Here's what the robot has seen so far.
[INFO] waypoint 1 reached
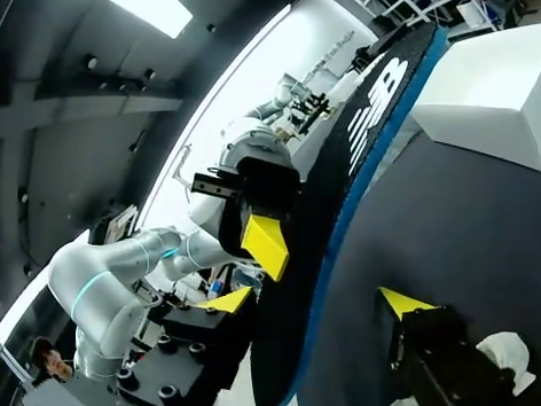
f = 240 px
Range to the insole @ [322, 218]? I'd say 0.10 m.
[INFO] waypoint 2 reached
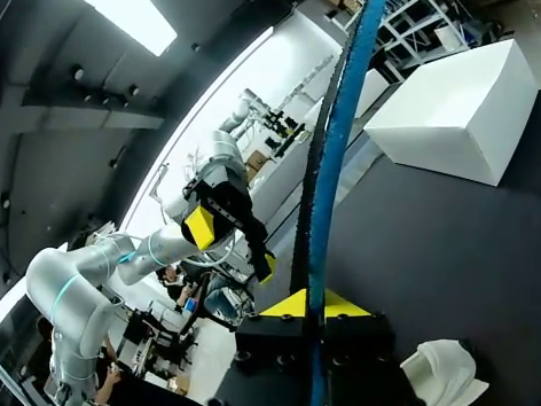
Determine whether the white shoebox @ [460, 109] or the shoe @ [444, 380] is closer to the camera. It looks like the shoe is nearer.
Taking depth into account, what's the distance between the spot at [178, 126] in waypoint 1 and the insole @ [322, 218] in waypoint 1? Around 5.07 m.
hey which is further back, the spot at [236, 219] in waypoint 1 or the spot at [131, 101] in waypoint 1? The spot at [131, 101] in waypoint 1 is further away.
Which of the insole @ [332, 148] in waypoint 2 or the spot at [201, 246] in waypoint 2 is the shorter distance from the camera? The insole @ [332, 148] in waypoint 2 is closest.
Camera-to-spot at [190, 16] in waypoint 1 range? It's roughly 1.72 m from the lens.
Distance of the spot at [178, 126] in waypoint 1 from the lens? I'd estimate 4.52 m.
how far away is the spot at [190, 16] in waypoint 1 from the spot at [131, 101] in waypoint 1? They're about 1.55 m apart.
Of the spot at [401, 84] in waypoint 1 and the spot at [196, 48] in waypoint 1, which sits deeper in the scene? The spot at [196, 48] in waypoint 1 sits farther back.
